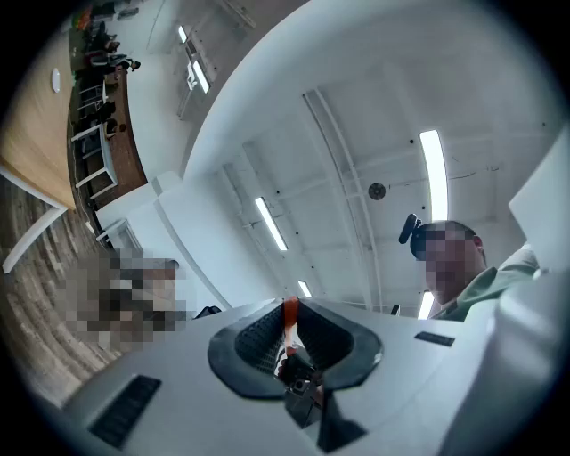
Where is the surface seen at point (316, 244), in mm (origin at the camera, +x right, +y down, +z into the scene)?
(712, 317, 3170)

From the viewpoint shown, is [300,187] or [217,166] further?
[217,166]

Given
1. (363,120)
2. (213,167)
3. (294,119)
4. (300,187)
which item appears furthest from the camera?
(213,167)

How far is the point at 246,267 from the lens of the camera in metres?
3.706

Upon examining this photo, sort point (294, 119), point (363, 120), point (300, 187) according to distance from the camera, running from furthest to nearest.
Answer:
point (300, 187)
point (294, 119)
point (363, 120)

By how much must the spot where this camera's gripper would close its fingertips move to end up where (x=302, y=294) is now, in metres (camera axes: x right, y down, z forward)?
(0.508, 2.052, 4.126)

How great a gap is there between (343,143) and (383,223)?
152.5 cm

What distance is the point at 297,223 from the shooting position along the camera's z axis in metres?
3.150

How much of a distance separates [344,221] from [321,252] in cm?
114.4

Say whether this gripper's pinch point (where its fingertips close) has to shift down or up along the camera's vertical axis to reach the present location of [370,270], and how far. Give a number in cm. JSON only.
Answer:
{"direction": "down", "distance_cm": 81.2}

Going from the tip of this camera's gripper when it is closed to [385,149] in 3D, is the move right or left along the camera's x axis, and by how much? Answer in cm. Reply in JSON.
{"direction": "right", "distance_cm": 148.5}

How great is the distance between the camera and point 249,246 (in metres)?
3.861

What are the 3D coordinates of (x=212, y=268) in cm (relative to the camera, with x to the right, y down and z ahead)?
(-186.1, 93.3, 306.0)

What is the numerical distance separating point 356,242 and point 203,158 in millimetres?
3391

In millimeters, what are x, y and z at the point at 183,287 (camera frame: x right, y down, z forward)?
(-2337, 1273, 2496)

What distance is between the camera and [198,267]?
9.268 feet

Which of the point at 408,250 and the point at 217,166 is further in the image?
the point at 217,166

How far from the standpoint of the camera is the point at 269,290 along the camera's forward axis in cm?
416.1

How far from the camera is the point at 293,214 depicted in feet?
10.125

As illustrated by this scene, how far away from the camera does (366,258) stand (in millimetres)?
2570

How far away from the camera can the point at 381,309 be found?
9.617ft

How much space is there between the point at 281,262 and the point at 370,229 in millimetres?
2656

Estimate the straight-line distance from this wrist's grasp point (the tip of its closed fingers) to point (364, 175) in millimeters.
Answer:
2425

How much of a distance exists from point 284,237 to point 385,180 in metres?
2.442

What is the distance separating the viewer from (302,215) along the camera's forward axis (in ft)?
9.730

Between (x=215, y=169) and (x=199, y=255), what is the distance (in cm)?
221.0

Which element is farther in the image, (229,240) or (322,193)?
(229,240)
